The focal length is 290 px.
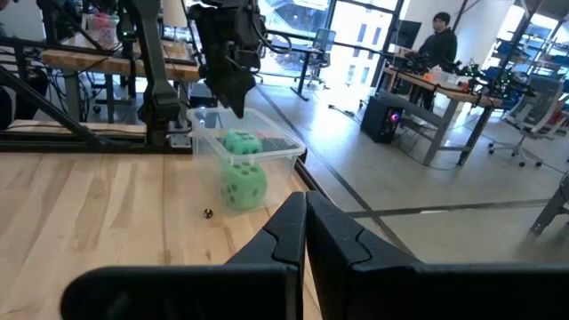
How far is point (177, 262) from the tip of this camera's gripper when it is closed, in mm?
429

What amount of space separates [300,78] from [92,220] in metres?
4.277

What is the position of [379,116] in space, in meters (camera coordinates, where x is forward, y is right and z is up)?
(3.485, 1.156, 0.488)

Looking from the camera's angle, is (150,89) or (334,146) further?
(334,146)

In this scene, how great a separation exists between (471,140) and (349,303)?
398.5 cm

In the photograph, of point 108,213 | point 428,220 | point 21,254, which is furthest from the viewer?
point 428,220

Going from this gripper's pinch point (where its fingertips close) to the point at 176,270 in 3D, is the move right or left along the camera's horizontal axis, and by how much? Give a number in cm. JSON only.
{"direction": "left", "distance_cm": 2.4}

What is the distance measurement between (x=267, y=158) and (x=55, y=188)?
42.6 cm

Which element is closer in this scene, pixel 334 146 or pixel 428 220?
pixel 428 220

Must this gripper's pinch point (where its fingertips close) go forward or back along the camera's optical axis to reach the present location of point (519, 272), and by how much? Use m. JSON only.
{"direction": "back", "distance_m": 0.074}

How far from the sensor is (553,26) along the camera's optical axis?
3839 mm

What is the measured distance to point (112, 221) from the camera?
0.520 metres

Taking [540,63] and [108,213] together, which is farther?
[540,63]

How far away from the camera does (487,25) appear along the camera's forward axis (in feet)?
12.272

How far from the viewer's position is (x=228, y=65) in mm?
554

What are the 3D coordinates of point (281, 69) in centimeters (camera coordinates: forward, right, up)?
(460.7, -2.5, 139.2)

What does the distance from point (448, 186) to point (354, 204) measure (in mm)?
1244

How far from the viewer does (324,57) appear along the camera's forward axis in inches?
180.38

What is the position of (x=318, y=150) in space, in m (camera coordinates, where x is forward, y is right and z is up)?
(3.021, 0.371, 0.071)

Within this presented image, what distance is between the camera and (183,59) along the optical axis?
1768 mm

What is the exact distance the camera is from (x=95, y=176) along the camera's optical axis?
62.7 centimetres

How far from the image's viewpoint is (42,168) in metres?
0.616

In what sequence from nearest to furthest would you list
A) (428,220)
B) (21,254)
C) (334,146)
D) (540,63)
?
1. (21,254)
2. (428,220)
3. (334,146)
4. (540,63)

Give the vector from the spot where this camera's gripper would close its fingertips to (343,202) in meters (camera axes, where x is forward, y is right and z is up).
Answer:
(2.130, 0.457, -0.326)

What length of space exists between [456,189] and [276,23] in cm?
337.5

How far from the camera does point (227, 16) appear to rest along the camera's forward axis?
49.8cm

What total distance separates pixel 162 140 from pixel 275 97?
3.843 metres
